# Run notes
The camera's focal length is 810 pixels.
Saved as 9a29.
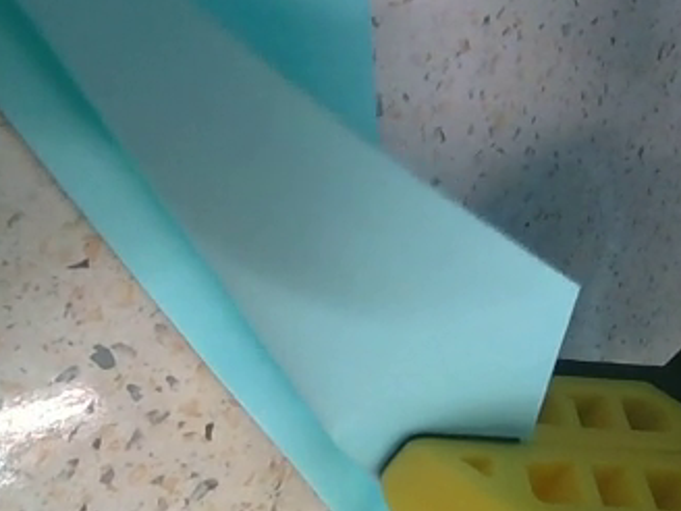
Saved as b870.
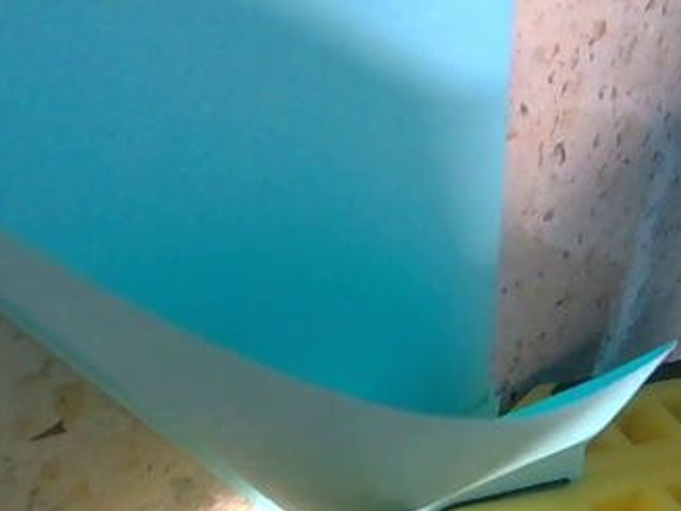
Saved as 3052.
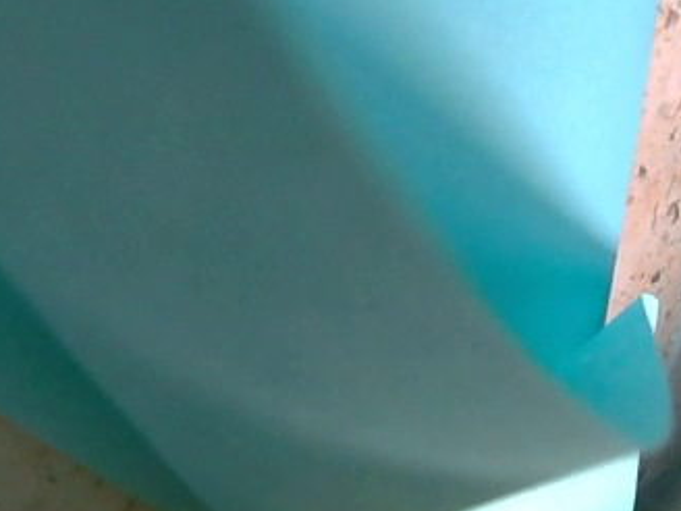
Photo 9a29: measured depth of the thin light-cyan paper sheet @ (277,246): 12.3 centimetres
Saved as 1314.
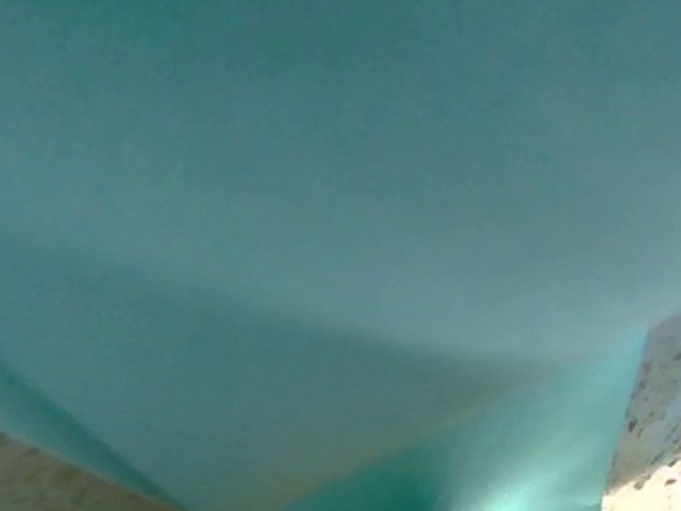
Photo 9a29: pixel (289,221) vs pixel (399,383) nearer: Pixel (289,221)
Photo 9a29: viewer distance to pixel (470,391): 14.4 centimetres
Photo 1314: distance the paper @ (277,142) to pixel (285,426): 2.6 centimetres
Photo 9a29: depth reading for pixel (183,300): 13.4 centimetres
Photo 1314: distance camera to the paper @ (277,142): 5.4 centimetres
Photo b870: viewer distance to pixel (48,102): 6.4 centimetres
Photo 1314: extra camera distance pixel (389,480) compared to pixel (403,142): 2.2 centimetres
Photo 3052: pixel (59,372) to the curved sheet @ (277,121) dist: 2.2 centimetres
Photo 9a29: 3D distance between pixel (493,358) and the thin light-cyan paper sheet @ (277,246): 4.4 centimetres
